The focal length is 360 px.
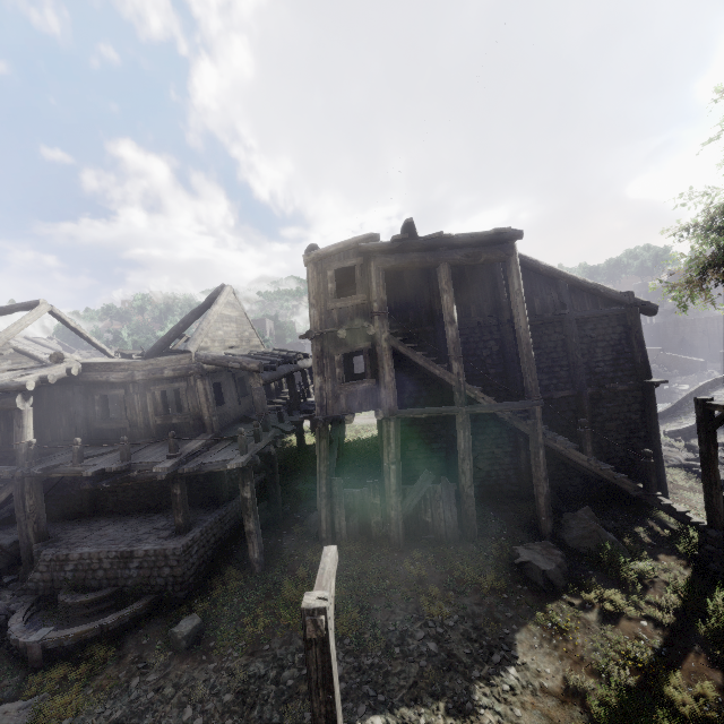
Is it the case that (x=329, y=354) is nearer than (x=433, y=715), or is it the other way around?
(x=433, y=715)

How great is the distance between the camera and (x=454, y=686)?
24.4 ft

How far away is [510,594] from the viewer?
30.9ft

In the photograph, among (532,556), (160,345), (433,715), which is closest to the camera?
(433,715)

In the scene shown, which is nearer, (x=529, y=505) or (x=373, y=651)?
(x=373, y=651)

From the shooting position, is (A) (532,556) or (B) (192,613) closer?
(B) (192,613)

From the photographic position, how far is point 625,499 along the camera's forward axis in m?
13.6

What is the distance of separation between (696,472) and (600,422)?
7935 millimetres

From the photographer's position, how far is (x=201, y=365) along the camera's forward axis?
43.4 ft

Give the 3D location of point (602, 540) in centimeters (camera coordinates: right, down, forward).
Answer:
(709, 526, 1068)

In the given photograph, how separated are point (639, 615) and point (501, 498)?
5260 mm

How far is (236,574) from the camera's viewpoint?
1070 cm

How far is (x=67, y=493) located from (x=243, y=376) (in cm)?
775

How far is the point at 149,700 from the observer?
7637mm

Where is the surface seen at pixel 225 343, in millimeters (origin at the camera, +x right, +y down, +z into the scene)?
(-6190, -848, 16438)

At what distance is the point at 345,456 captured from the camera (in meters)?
17.7

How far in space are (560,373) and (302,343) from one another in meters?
50.1

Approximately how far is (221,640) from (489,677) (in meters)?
6.20

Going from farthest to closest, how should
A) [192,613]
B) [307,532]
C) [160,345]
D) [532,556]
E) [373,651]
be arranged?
[160,345], [307,532], [532,556], [192,613], [373,651]

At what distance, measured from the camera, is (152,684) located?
7.95m

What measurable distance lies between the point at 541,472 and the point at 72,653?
13.3 m

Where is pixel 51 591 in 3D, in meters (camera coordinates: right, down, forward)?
(-8.90, 6.57, 10.38)

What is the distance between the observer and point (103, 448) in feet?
41.9
